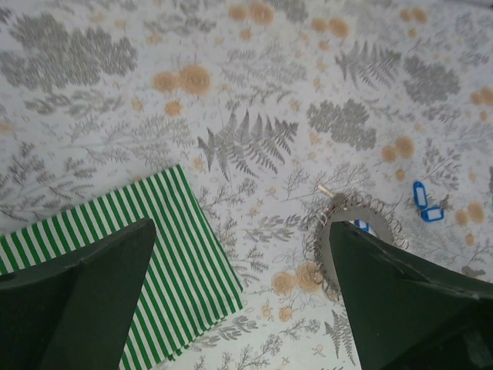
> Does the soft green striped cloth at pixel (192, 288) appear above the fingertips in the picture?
No
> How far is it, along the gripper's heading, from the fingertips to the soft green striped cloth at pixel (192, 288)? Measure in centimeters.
Approximately 5.2 cm
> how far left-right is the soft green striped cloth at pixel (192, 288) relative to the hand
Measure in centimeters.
Left by 6.0 cm
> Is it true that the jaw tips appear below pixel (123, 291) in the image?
No
